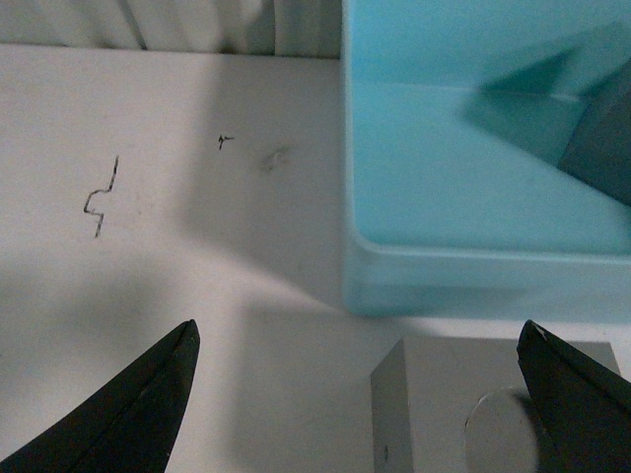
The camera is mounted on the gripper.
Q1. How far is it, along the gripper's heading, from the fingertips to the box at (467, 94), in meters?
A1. 0.297

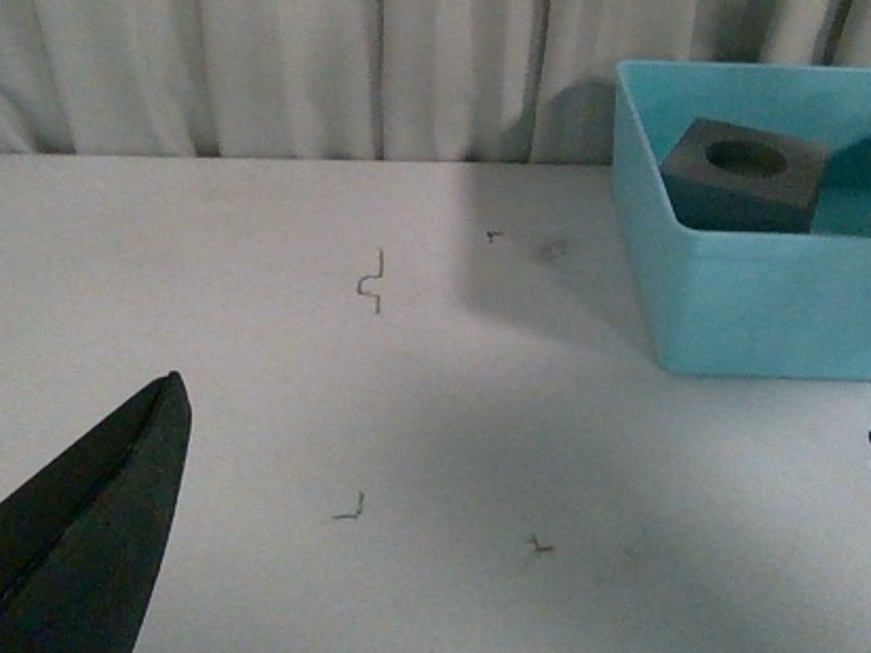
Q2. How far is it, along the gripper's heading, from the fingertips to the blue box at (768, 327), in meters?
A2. 0.284

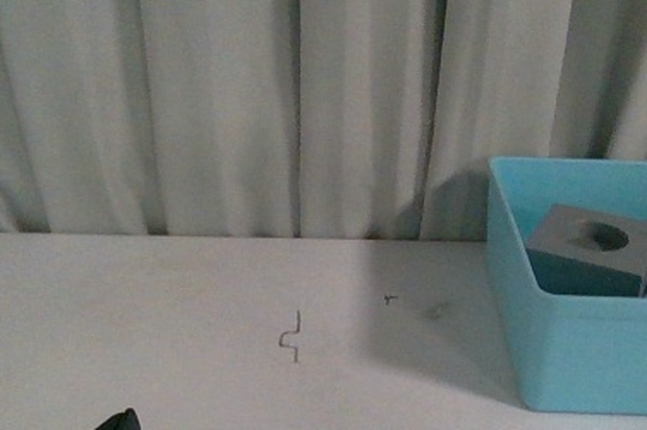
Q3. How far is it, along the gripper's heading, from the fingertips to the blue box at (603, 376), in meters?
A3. 0.286

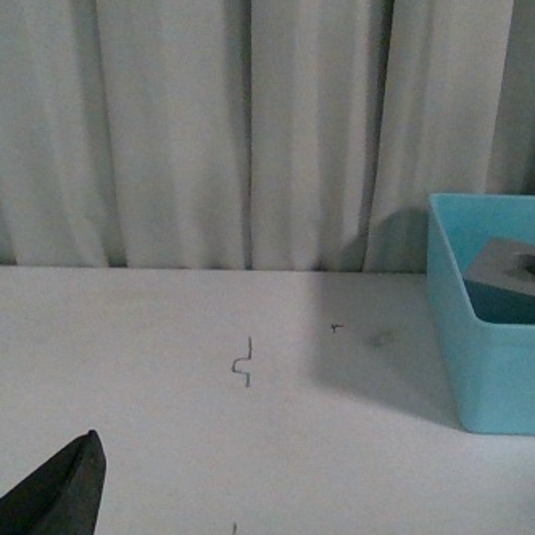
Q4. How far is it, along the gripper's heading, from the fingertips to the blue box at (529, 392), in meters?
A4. 0.285

